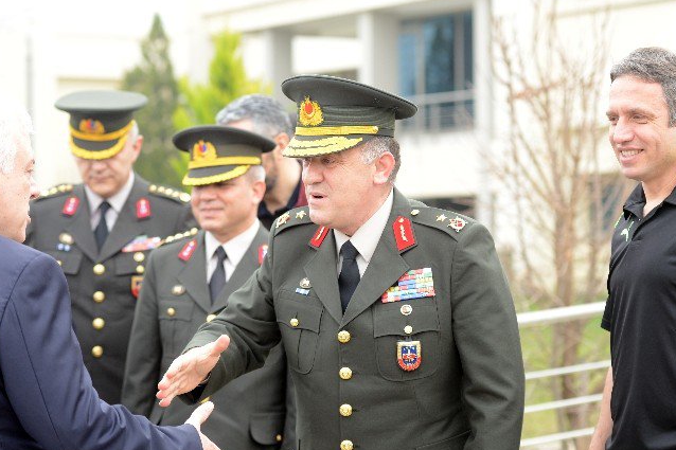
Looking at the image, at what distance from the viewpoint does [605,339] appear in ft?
32.0

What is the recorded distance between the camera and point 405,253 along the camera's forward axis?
3165 millimetres

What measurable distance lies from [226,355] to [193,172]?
108 cm

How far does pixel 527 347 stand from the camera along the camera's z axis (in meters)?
9.68

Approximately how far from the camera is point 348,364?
3097 millimetres

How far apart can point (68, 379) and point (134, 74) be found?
22652 mm

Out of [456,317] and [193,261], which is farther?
[193,261]

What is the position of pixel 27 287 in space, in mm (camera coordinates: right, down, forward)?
(-692, 139, 2553)

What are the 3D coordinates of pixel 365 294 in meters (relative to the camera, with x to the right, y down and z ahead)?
(0.07, 0.19, 3.11)

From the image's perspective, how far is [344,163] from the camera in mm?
3145

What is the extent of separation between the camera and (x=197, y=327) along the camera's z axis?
404cm

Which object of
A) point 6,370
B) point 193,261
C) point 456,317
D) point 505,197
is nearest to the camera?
point 6,370

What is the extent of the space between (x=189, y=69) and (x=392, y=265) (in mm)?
21053

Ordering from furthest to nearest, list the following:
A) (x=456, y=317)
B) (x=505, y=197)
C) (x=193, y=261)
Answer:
(x=505, y=197)
(x=193, y=261)
(x=456, y=317)

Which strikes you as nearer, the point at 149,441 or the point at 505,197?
the point at 149,441

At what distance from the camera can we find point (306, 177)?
3.19m

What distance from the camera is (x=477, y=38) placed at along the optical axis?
19.4 metres

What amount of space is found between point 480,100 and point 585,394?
416 inches

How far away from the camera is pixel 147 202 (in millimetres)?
4880

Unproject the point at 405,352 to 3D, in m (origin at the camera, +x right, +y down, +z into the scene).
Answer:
(0.18, 0.34, 3.06)

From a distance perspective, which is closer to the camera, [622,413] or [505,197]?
[622,413]

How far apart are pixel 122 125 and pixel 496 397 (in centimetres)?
239

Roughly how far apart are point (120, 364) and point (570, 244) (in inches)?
202
